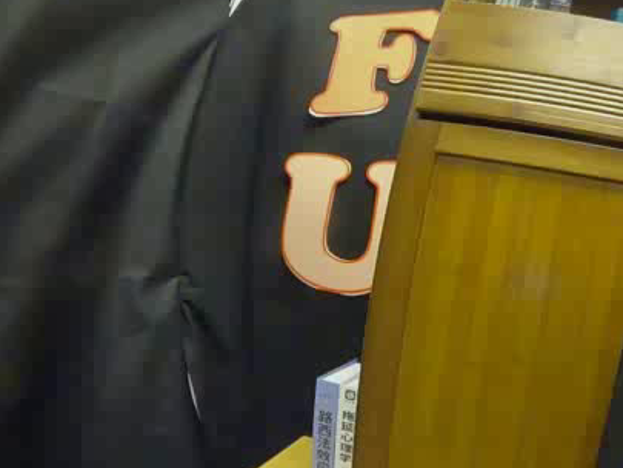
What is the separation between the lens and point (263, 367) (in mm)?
1138

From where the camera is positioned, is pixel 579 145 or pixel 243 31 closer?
pixel 579 145

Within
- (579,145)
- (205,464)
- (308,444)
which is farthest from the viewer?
(205,464)

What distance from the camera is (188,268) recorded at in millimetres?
1158

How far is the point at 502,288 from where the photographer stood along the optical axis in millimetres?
403

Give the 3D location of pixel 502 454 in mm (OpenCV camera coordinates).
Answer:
(160, 235, 389)

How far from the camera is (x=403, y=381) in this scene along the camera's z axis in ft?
1.408

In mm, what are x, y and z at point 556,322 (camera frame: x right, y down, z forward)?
(209, 88, 380)

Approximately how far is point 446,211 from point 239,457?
40.80 inches

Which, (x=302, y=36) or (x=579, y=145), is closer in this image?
(x=579, y=145)

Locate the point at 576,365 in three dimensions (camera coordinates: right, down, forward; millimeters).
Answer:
(225, 133, 369)

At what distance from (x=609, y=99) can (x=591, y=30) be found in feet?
0.310

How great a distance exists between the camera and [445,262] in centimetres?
42.5

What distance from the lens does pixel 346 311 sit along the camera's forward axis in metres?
1.050

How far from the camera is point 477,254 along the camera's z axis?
41.4 centimetres

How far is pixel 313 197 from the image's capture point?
3.591 ft

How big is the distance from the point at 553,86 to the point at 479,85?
0.231ft

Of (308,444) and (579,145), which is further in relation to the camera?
(308,444)

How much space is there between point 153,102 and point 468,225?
0.896 meters

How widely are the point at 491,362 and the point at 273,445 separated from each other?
2.925ft

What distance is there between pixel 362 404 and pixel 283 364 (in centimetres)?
68.6

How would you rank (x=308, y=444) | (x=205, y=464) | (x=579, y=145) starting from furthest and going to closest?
(x=205, y=464) > (x=308, y=444) > (x=579, y=145)

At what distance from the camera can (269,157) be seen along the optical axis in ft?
3.783
